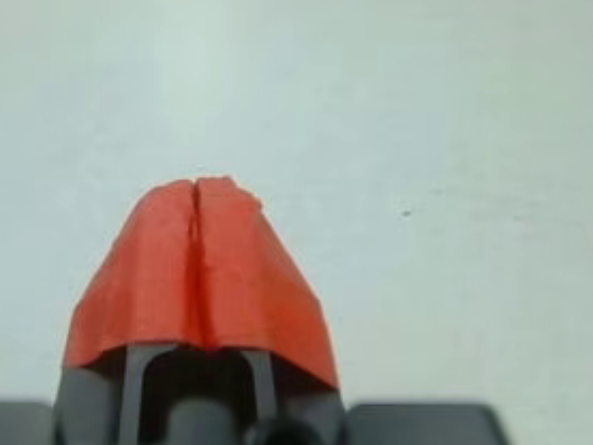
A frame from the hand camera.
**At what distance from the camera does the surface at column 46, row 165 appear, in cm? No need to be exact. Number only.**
29

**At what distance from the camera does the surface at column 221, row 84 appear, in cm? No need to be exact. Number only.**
37

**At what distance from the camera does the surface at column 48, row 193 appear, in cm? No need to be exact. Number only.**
27

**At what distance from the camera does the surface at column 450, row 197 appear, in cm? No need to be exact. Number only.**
27

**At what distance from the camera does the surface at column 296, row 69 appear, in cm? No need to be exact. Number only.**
39

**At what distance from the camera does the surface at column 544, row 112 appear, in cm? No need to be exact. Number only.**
33

